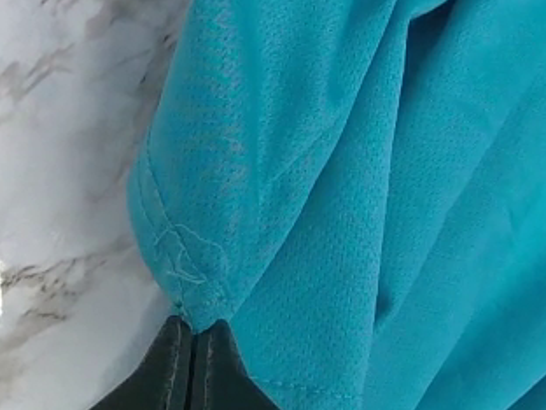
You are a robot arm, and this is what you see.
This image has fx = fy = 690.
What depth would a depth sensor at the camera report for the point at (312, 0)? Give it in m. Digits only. 0.16
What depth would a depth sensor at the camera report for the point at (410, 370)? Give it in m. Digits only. 0.23
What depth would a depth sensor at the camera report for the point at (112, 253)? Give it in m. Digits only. 0.19
